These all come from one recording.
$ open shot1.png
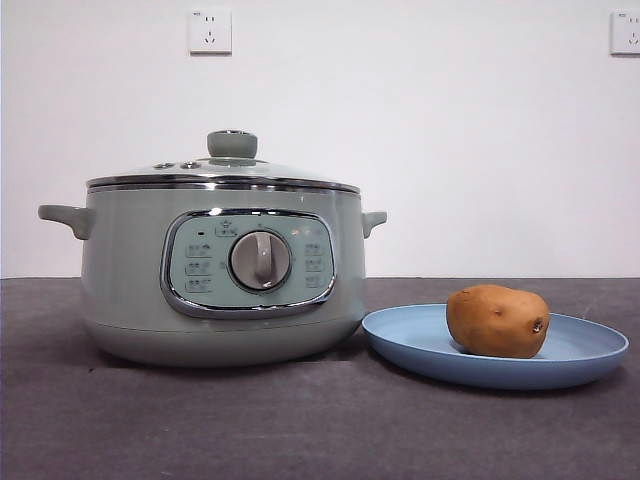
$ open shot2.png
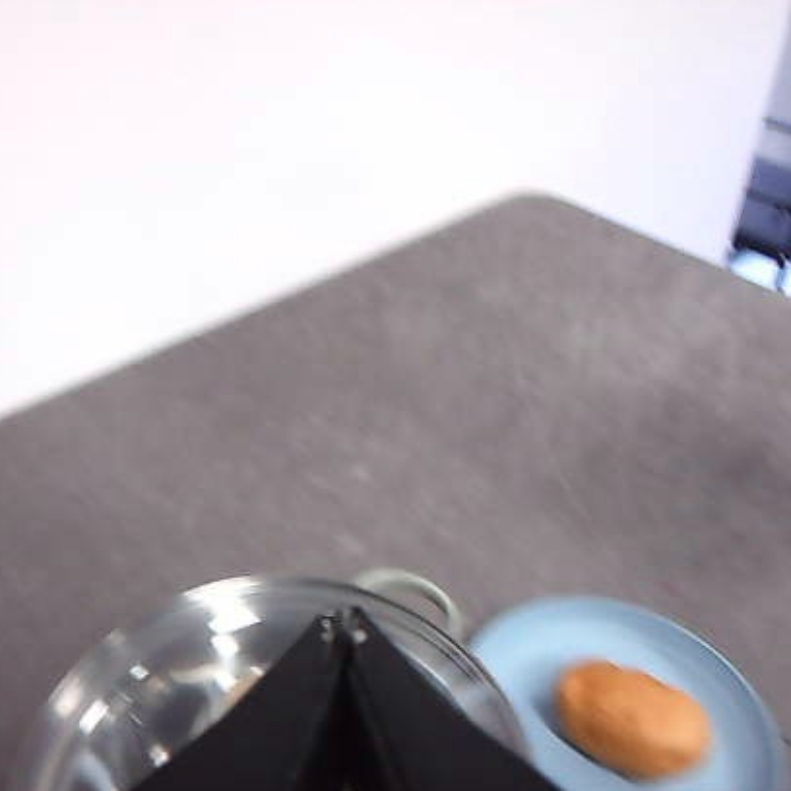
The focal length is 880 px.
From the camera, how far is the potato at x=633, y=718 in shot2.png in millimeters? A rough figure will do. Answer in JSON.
{"value_mm": 528}
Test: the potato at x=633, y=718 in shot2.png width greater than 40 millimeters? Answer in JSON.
{"value": true}
